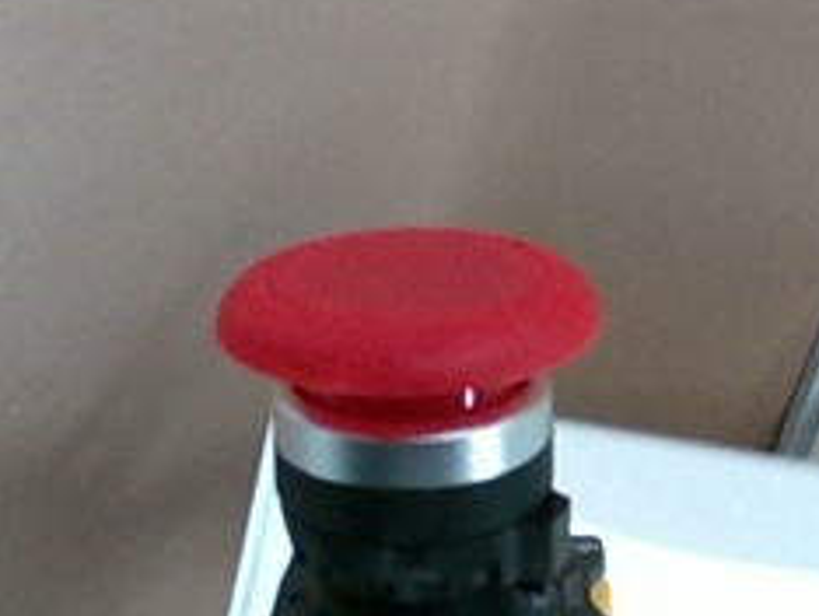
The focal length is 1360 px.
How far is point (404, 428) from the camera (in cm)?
13.6
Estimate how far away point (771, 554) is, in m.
0.289
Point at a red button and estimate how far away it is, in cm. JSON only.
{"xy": [404, 327], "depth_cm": 13.6}
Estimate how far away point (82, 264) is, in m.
0.455
